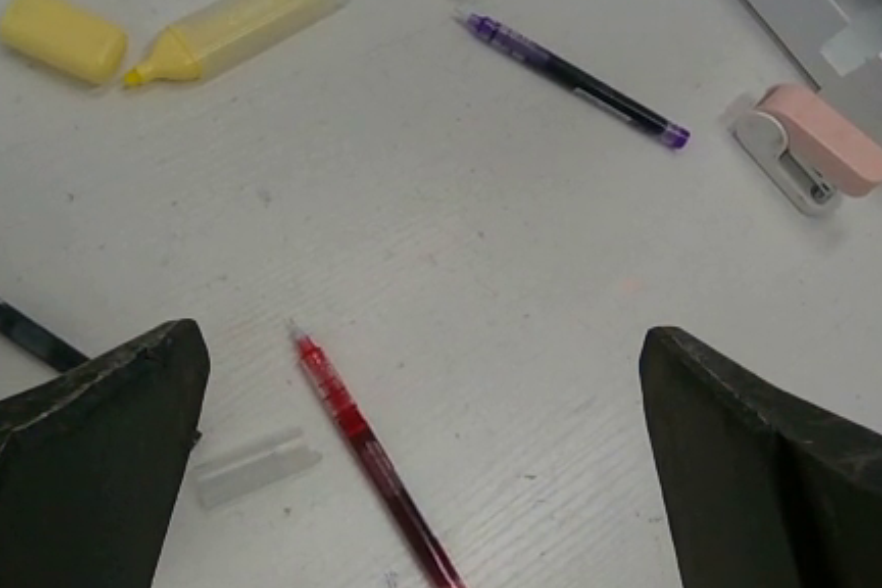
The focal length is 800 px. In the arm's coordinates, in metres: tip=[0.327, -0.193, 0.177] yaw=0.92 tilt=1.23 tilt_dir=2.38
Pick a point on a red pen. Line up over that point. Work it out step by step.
Red pen: at (329, 388)
Where the gripper would land: (300, 432)
Offset right in the picture: about 0.008 m
Offset up in the picture: about 0.015 m
Picture right, in the arm's axes = (cos(yaw), sin(yaw)) = (cos(0.92), sin(0.92)) = (0.606, 0.796)
Picture up, in the arm's axes = (-sin(yaw), cos(yaw)) = (-0.796, 0.606)
Move = offset right * picture right + offset up * picture up = 0.008 * (0.606, 0.796) + 0.015 * (-0.796, 0.606) = (-0.007, 0.015) m
Target = tip + move = (0.327, -0.193) + (-0.007, 0.015) = (0.320, -0.178) m
Distance to move = sqrt((-0.007)^2 + 0.015^2) = 0.017 m
Lined up before the move (within 0.02 m)? 0.017 < 0.02, so yes
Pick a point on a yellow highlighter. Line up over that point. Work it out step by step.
Yellow highlighter: at (262, 15)
Where the gripper would land: (300, 432)
Offset right in the picture: about -0.029 m
Offset up in the picture: about 0.162 m
Picture right, in the arm's axes = (cos(yaw), sin(yaw)) = (cos(0.92), sin(0.92)) = (0.606, 0.796)
Picture up, in the arm's axes = (-sin(yaw), cos(yaw)) = (-0.796, 0.606)
Move = offset right * picture right + offset up * picture up = -0.029 * (0.606, 0.796) + 0.162 * (-0.796, 0.606) = (-0.147, 0.075) m
Target = tip + move = (0.327, -0.193) + (-0.147, 0.075) = (0.180, -0.118) m
Distance to move = sqrt((-0.147)^2 + 0.075^2) = 0.165 m
Lined up before the move (within 0.02 m)? 0.165 >= 0.02, so no
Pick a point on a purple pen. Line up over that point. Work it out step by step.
Purple pen: at (493, 31)
Where the gripper would land: (300, 432)
Offset right in the picture: about 0.071 m
Offset up in the picture: about 0.177 m
Picture right, in the arm's axes = (cos(yaw), sin(yaw)) = (cos(0.92), sin(0.92)) = (0.606, 0.796)
Picture up, in the arm's axes = (-sin(yaw), cos(yaw)) = (-0.796, 0.606)
Move = offset right * picture right + offset up * picture up = 0.071 * (0.606, 0.796) + 0.177 * (-0.796, 0.606) = (-0.098, 0.164) m
Target = tip + move = (0.327, -0.193) + (-0.098, 0.164) = (0.229, -0.029) m
Distance to move = sqrt((-0.098)^2 + 0.164^2) = 0.191 m
Lined up before the move (within 0.02 m)? 0.191 >= 0.02, so no
